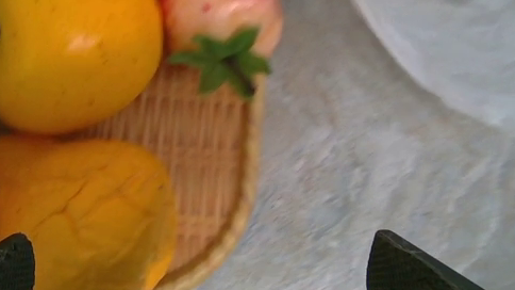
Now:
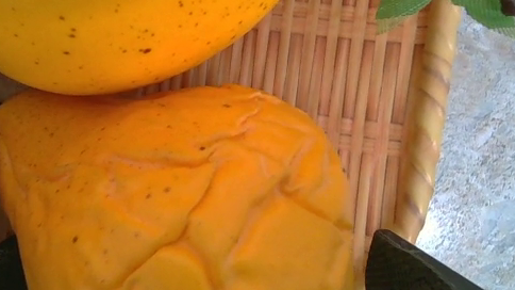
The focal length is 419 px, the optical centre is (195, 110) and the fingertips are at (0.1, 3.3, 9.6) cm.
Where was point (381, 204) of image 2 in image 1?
[228, 197]
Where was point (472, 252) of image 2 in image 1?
[299, 238]
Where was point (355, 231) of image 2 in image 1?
[214, 215]
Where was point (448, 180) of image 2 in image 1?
[280, 192]
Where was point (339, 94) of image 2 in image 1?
[202, 134]
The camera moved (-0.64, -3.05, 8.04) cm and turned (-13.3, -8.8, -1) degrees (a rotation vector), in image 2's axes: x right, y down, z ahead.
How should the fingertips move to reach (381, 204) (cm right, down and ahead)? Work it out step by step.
Same point in image 1: (228, 197)
Lens distortion: small
Without the rotation = (228, 197) rotated by (13.3, 8.8, 1) degrees = (292, 100)
Disparity in y = 100 - 204 = -104 px
Pixels from centre = 100 - 110 = -10 px
Depth = (focal length × move down - pixels from centre × move ahead) / disparity = (419 × (-3.05) - (-10) × 8.04) / (-104) = (-1277.95 - (-80.4)) / (-104) = -1197.55 / (-104) = 11.5 cm
Right of the camera = (x - centre x) × depth / focal length = (381 - 195) × 11.5 / 419 = 5.1 cm
Down from the camera = (y - centre y) × depth / focal length = (204 - 110) × 11.5 / 419 = 2.6 cm
Offset = (right, down, depth) - fingertips = (5.1, 2.6, 11.5) - (0.1, 3.3, 9.6) = (5.0, -0.7, 1.9) cm
Between the fingers? no
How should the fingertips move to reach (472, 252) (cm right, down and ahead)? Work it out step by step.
Same point in image 1: (299, 238)
Lens distortion: small
Without the rotation = (299, 238) rotated by (13.3, 8.8, 1) degrees = (363, 143)
Disparity in x = 363 - 472 = -109 px
Pixels from centre = 363 - 195 = 168 px
Depth = (focal length × move right - pixels from centre × move ahead) / disparity = (419 × (-0.64) - 168 × 8.04) / (-109) = (-268.16 - 1350.72) / (-109) = -1618.88 / (-109) = 14.9 cm
Right of the camera ≈ 10.0 cm
Down from the camera ≈ 5.1 cm
Offset = (right, down, depth) - fingertips = (10.0, 5.1, 14.9) - (0.1, 3.3, 9.6) = (9.9, 1.8, 5.3) cm
Between the fingers? no
